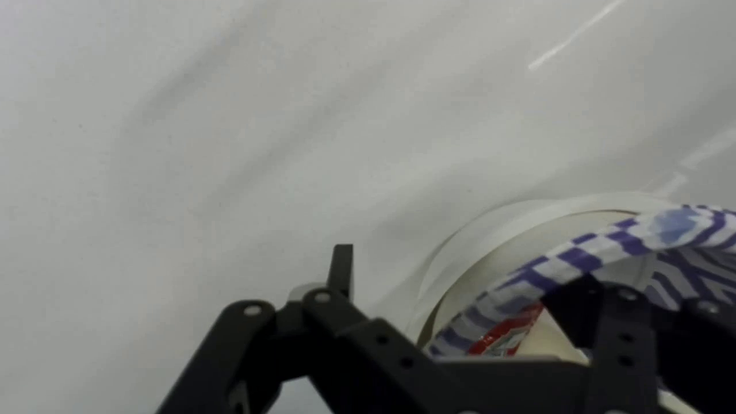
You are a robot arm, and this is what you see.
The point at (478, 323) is 80 millimetres above the table.
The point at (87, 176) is 0 millimetres above the table.
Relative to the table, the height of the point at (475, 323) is 80 millimetres.
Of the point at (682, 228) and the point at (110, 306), the point at (682, 228) is higher.
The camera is 175 millimetres above the table.
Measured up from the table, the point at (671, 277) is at 57 millimetres.
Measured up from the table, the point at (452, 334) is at 79 millimetres.
